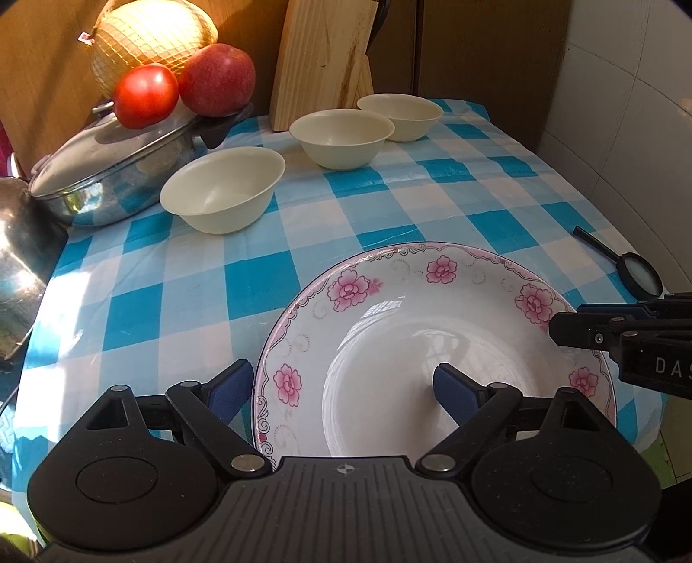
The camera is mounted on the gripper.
Input: Which one's nearer, the spot at (459, 78) or the spot at (536, 172)? Reply in plain English.
Output: In the comparison between the spot at (459, 78) and the spot at (536, 172), the closer to the camera is the spot at (536, 172).
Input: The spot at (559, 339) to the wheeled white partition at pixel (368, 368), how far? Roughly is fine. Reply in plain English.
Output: I can't tell, because I don't see any wheeled white partition.
Input: distance from camera to the spot at (236, 220)? Roughly is fine. Reply in plain English.
Output: The spot at (236, 220) is at a depth of 0.25 metres.
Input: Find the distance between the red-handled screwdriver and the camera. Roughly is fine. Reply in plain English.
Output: I can't tell, because I don't see any red-handled screwdriver.
